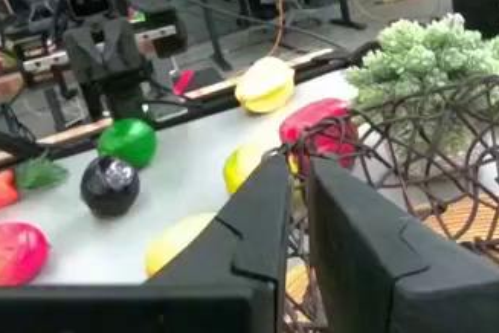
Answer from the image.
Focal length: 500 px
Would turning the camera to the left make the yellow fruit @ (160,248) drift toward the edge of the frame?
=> No.
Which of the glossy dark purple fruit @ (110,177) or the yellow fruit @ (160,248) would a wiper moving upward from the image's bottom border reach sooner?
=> The yellow fruit.
